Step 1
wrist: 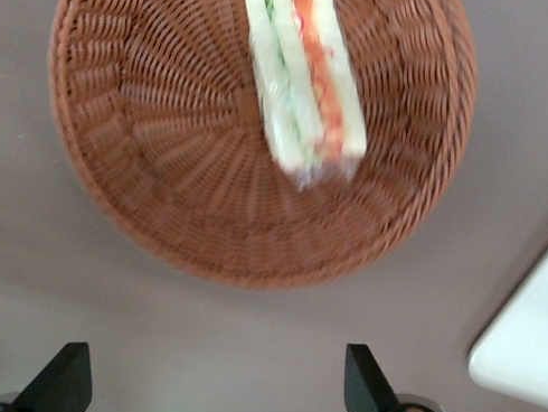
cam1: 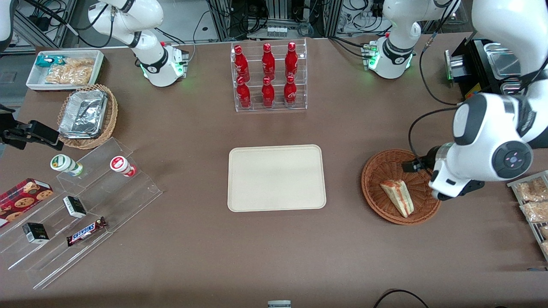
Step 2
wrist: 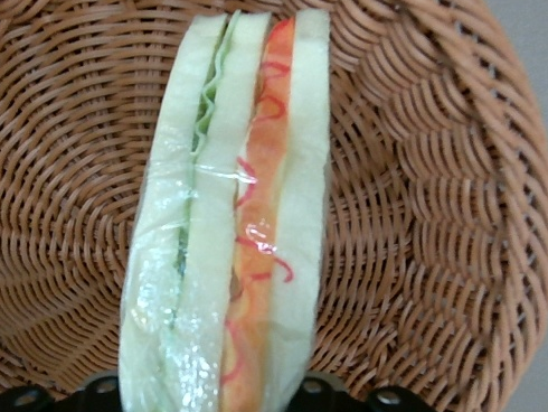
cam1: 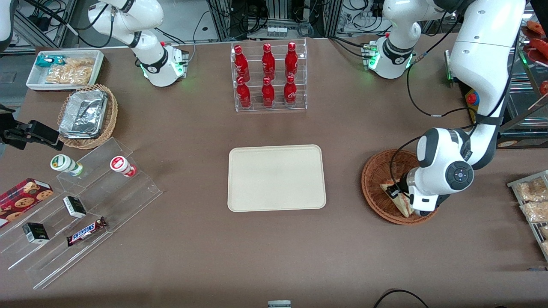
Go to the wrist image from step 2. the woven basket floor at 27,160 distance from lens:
18 centimetres
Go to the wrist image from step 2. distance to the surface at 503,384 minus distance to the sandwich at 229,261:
6 centimetres
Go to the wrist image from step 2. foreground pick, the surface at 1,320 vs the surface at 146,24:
the surface at 146,24
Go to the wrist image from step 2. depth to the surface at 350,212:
19 centimetres
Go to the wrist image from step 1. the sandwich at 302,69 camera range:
24 centimetres
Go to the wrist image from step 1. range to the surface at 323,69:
24 centimetres
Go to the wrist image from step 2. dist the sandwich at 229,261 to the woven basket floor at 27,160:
13 centimetres
